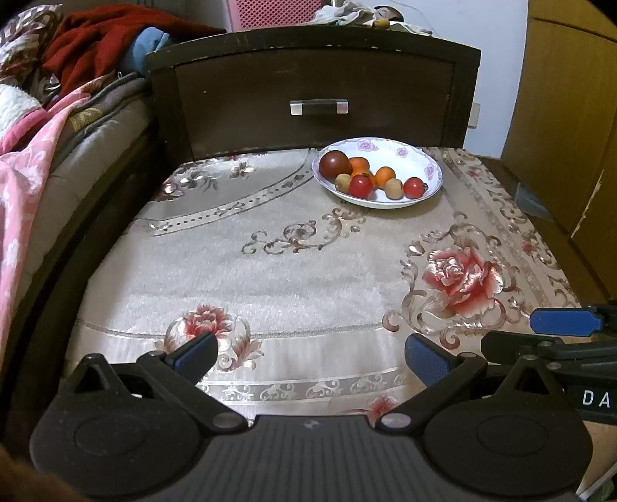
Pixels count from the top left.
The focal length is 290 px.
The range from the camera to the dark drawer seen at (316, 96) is 39.0 centimeters.
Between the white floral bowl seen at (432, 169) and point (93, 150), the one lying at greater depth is the white floral bowl seen at (432, 169).
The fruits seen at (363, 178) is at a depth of 33.1 centimeters.
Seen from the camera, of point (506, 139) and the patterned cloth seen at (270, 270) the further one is point (506, 139).
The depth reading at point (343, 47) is 32.9 centimeters.
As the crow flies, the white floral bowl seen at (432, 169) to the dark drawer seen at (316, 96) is 20.9 centimeters.
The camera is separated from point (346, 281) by 28.4 centimeters.
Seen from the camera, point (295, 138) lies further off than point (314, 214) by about 8.6 centimeters.
